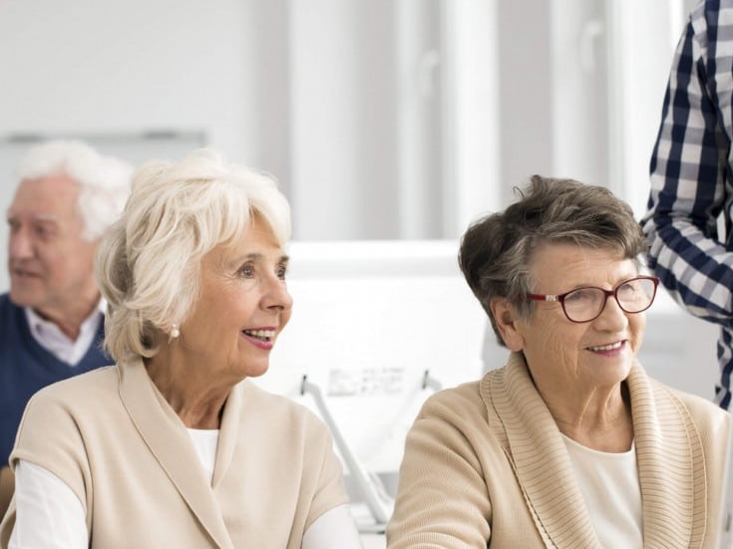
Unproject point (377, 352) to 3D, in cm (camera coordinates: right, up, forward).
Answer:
(2, -15, 265)

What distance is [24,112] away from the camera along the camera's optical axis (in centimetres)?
580

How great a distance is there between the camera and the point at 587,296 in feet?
6.48

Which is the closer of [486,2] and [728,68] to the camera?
[728,68]

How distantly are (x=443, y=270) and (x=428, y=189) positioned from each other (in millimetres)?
3168

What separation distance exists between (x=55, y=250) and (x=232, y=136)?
235cm

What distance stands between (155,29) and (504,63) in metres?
1.74

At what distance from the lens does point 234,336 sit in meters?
1.97

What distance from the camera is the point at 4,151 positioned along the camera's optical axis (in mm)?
5716

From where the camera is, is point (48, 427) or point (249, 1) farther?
point (249, 1)

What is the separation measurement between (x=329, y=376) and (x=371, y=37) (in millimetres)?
3701

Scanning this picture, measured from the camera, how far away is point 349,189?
6.06 m

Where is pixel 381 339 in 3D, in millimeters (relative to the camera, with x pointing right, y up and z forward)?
(29, -127, 2650)

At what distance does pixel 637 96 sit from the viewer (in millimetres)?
4232

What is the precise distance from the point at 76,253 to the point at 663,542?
7.34 ft

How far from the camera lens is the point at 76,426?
183 centimetres

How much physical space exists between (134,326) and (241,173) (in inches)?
11.1

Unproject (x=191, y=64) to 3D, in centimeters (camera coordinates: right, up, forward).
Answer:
(-76, 92, 594)

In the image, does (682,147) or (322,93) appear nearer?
(682,147)

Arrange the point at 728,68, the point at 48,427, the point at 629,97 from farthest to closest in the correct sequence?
1. the point at 629,97
2. the point at 728,68
3. the point at 48,427

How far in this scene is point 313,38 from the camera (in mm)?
6032

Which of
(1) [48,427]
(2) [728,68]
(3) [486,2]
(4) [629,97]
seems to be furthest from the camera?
(3) [486,2]

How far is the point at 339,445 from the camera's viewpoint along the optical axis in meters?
2.69
